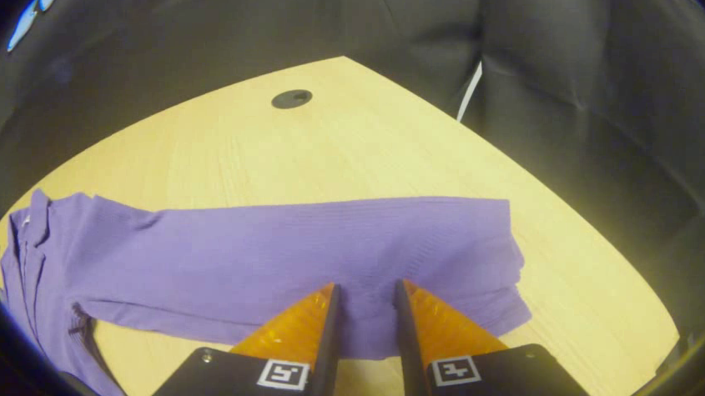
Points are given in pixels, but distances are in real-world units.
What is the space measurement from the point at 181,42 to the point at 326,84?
0.938 ft

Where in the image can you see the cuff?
(511, 268)

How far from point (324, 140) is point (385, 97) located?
0.111 meters

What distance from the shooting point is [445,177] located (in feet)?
0.642

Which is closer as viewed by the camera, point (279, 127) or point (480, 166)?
point (480, 166)

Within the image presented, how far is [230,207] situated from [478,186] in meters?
0.189

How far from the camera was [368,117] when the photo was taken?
26.4cm

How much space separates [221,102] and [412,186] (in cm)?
31.4

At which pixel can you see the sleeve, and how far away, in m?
(332,255), 0.158 m

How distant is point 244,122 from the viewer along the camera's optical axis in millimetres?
286

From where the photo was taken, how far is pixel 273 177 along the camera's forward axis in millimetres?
213

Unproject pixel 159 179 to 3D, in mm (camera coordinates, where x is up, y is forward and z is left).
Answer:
(18, 228, 203)

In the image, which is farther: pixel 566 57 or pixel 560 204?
pixel 566 57

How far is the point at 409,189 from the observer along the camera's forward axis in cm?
19.0

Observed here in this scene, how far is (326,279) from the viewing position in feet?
0.487

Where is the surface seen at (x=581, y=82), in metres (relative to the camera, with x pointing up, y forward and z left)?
(0.203, 0.271, -0.366)

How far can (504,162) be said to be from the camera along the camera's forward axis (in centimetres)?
20.0

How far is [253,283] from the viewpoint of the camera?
14.7 cm

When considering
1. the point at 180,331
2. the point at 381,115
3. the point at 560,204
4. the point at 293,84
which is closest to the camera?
the point at 180,331
